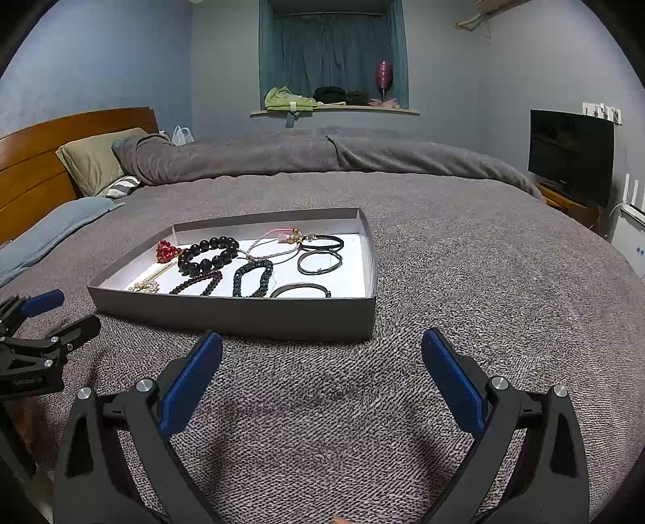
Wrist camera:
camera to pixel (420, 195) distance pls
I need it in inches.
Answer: approx. 19.8 inches
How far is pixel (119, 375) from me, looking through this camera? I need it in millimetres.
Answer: approx. 127 millimetres
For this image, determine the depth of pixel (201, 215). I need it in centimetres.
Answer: approx. 46.6 centimetres
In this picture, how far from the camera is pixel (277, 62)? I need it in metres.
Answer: approx. 1.973 metres
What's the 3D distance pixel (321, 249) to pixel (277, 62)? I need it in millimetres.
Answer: approx. 2762 millimetres
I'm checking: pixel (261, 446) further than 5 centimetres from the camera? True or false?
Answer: true
